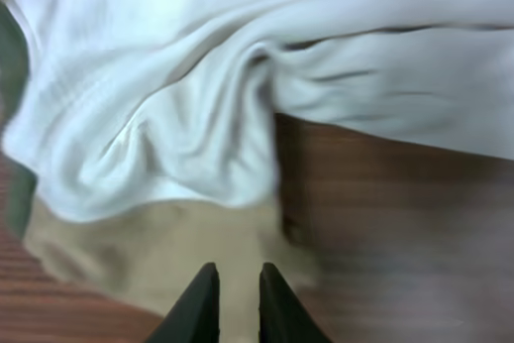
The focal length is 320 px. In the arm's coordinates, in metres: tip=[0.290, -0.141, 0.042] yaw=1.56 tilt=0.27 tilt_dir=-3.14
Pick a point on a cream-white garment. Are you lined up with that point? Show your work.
Cream-white garment: at (418, 64)
Going straight down, the gripper lands at: (241, 222)
Offset right in the image: about 0.069 m
Offset up in the image: about 0.067 m
Image right, in the arm's axes = (cos(yaw), sin(yaw)) = (cos(1.56), sin(1.56)) = (0.011, 1.000)
Image up, in the arm's axes = (-sin(yaw), cos(yaw)) = (-1.000, 0.011)
Move = offset right * image right + offset up * image up = 0.069 * (0.011, 1.000) + 0.067 * (-1.000, 0.011) = (-0.066, 0.070) m
Goal = tip + move = (0.290, -0.141) + (-0.066, 0.070) = (0.224, -0.071) m
Distance to move = sqrt((-0.066)^2 + 0.070^2) = 0.096 m
Lined up (within 0.02 m)? 0.096 >= 0.02, so no
